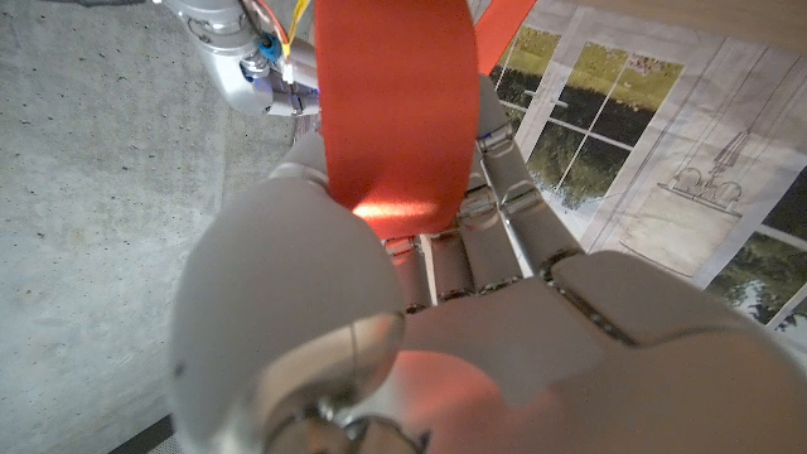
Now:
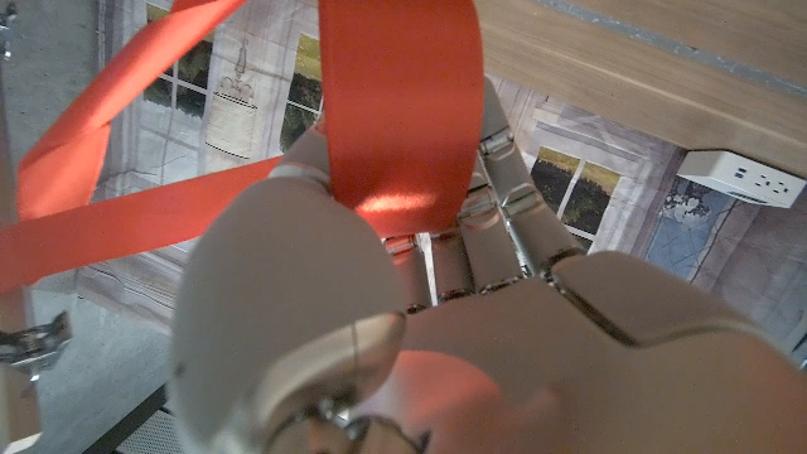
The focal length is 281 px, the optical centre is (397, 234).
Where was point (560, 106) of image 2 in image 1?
out of view
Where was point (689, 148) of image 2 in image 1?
out of view
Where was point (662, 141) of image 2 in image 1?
out of view
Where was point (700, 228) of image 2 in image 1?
out of view
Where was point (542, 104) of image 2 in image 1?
out of view
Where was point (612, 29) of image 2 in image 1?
out of view
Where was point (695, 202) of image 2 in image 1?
out of view
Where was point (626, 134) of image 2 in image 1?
out of view
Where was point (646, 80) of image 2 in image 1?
out of view
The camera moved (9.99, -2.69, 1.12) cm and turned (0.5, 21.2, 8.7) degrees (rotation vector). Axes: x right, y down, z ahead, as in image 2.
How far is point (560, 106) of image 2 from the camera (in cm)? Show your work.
Match in image 1: out of view, so can't triangulate
Estimated depth ~ 54.6 cm
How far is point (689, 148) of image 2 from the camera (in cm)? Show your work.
Match in image 1: out of view, so can't triangulate
Estimated depth ~ 52.0 cm
